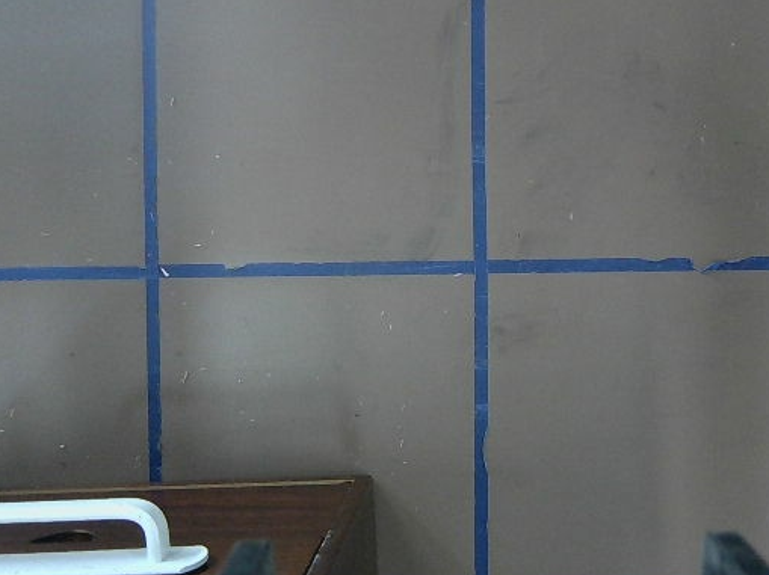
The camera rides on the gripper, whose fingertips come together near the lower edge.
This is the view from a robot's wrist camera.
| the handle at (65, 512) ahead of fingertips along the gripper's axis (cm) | 23 |
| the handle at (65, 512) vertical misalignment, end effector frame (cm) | down 9 |
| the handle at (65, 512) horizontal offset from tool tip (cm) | left 22 |
